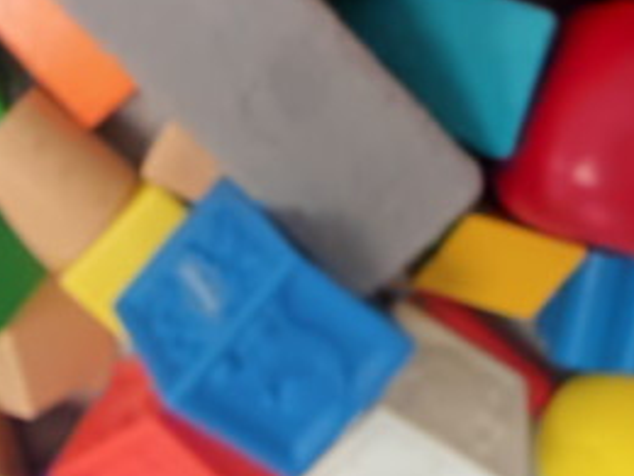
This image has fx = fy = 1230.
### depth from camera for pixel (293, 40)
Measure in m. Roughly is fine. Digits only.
0.33

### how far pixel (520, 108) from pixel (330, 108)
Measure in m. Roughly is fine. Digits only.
0.06

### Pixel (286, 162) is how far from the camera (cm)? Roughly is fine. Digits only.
34

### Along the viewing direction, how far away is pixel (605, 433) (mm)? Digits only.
404

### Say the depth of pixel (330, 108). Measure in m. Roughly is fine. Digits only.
0.33

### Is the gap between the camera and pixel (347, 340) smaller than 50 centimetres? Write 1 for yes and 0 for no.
1

